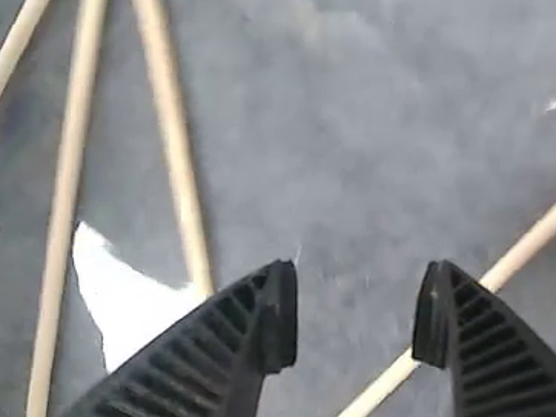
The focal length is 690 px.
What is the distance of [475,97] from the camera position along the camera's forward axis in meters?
0.206

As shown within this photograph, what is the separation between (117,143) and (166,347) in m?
0.128

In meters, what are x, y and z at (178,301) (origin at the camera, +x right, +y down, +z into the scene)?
(-0.030, 0.028, 0.220)

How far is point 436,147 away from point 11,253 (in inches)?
5.35

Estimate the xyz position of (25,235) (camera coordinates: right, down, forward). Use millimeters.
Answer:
(-78, 8, 227)

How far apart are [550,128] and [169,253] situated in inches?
4.86

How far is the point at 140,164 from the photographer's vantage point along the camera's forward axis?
0.726 ft

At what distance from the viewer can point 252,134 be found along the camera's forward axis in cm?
21.6

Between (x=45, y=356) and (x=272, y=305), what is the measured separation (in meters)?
0.134

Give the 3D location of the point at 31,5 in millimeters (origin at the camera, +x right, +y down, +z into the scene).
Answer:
(-77, -64, 225)

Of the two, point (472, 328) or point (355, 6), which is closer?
point (472, 328)

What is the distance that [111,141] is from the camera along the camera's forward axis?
222 mm

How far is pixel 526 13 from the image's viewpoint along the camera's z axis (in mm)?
204

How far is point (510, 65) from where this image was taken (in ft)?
0.671

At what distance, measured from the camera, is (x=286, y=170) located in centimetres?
21.5

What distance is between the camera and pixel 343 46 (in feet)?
0.695

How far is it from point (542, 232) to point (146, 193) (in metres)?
0.122

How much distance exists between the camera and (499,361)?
103 mm

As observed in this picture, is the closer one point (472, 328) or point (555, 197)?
point (472, 328)

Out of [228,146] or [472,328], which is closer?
[472,328]
